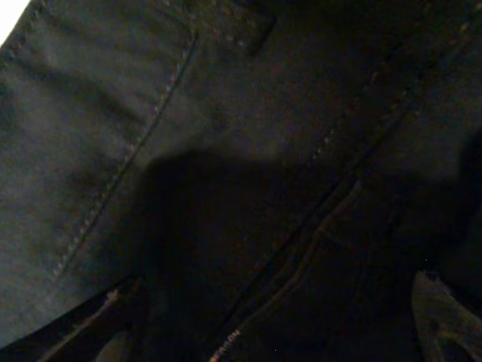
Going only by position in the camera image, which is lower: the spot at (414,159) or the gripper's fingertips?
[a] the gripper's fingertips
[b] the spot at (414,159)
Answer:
a
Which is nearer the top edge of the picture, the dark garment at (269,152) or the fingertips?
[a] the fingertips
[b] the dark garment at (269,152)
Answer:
b
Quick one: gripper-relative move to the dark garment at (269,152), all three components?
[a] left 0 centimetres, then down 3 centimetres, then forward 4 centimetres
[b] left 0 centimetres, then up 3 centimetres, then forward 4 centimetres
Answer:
b
